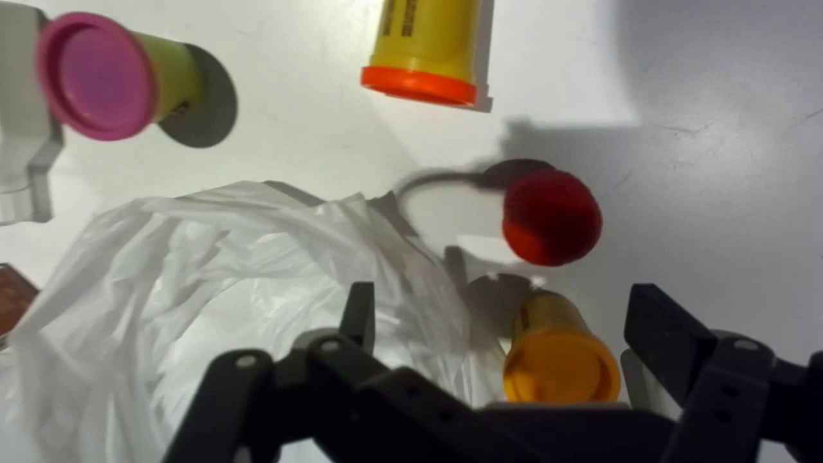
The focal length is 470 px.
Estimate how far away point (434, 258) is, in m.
0.259
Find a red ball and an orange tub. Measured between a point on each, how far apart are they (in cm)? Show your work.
Red ball: at (551, 217), depth ≈ 20.0 cm
Orange tub: at (560, 368), depth ≈ 19.2 cm
Difference across the image ≈ 6.2 cm
Depth difference = 20.0 − 19.2 = 0.8 cm
Distance = √(difference across the image² + depth difference²) = √(6.2² + 0.8²) = 6.3 cm
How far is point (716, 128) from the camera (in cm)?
21.9
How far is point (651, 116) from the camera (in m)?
0.221
